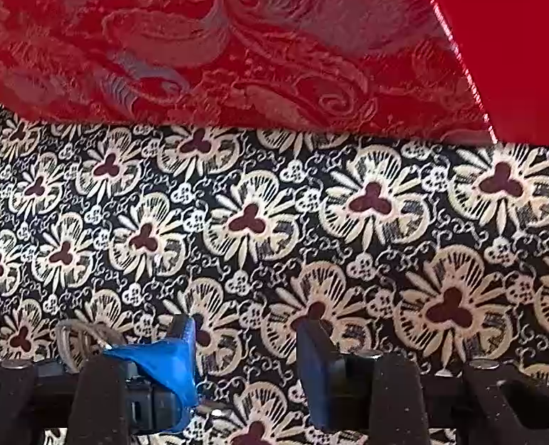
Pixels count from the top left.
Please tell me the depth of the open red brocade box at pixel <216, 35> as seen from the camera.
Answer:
About 15.5 centimeters from the camera.
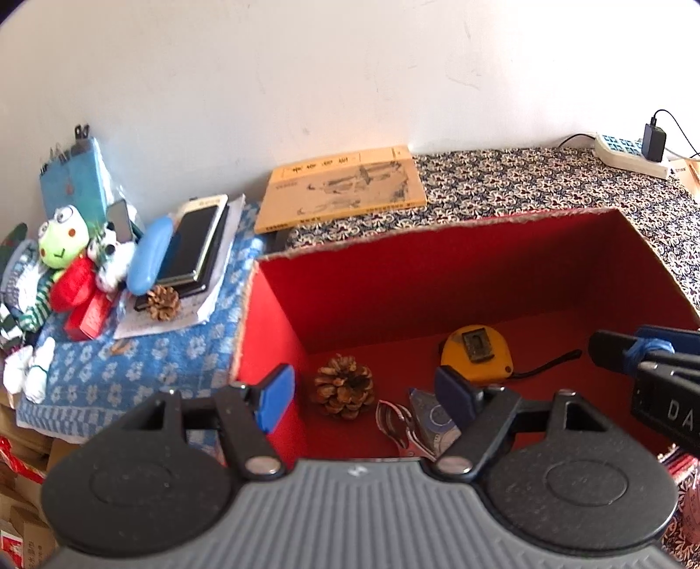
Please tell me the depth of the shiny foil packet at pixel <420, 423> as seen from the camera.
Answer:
About 23.0 centimeters from the camera.
